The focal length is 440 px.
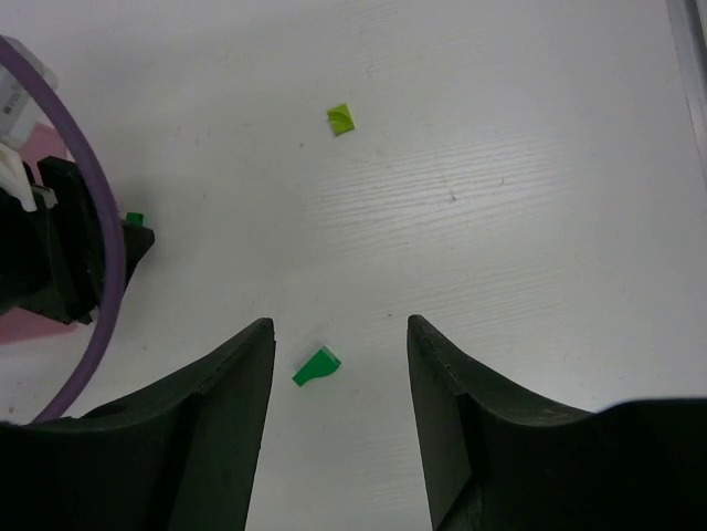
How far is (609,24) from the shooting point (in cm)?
31.9

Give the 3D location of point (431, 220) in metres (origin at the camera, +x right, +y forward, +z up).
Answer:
(0.057, 0.329, 0.036)

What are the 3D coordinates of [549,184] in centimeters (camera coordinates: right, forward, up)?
(14.3, 32.1, 6.2)

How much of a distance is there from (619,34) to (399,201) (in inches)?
7.97

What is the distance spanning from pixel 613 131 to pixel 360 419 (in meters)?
0.285

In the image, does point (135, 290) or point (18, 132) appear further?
point (135, 290)

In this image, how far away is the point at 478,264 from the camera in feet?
1.065

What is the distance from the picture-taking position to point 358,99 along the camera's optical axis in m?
0.335

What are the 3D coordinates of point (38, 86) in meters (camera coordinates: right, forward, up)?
(-0.135, 0.184, 0.077)

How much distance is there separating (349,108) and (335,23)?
69 mm

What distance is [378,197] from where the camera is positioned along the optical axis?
333mm

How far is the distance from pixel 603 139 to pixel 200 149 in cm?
30.7

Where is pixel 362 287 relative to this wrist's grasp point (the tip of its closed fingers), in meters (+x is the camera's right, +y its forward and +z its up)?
(0.011, 0.184, 0.005)

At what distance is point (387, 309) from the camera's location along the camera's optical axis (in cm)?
33.1

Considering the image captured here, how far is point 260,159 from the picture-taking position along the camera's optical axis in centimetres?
34.2

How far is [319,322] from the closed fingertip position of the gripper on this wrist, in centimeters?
18.9

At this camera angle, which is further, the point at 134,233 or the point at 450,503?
the point at 134,233

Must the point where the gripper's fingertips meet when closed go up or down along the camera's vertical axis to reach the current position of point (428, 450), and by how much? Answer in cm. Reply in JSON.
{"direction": "down", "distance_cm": 2.5}

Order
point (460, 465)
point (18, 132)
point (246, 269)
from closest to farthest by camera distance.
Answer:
point (460, 465) < point (18, 132) < point (246, 269)

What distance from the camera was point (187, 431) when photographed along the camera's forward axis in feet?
0.232

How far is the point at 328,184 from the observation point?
336 mm

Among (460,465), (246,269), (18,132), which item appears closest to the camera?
(460,465)

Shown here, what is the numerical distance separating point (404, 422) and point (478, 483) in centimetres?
27.8

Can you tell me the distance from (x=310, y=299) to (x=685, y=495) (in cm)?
31.2

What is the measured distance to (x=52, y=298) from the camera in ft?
0.799

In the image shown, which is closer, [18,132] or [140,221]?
[18,132]

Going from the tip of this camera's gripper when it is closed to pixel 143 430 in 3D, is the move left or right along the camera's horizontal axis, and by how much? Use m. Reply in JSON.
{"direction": "left", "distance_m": 0.023}
